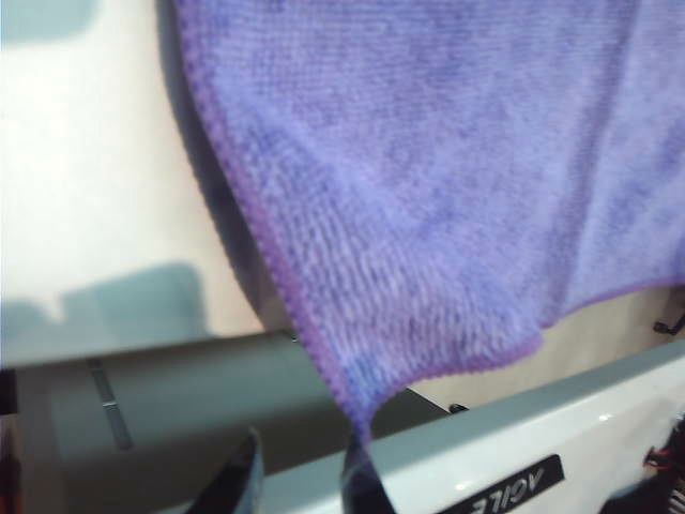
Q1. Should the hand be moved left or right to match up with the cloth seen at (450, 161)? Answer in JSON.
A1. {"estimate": "right"}

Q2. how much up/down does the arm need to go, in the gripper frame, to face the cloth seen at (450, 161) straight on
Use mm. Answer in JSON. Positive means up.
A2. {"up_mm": 39}

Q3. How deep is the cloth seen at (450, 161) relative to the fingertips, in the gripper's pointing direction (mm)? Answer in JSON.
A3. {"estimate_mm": 63}

